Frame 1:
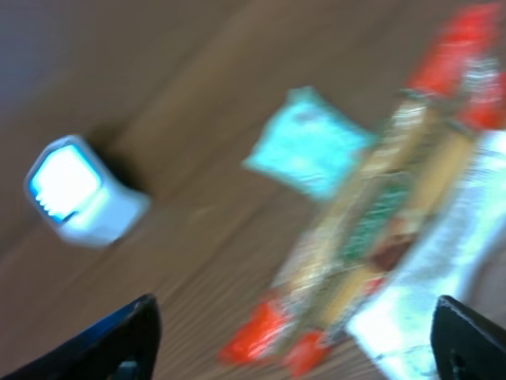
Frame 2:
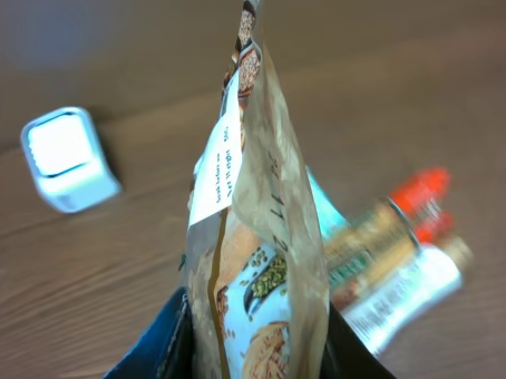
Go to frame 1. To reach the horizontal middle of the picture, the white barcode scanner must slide right.
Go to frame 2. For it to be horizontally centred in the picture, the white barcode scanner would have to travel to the right.
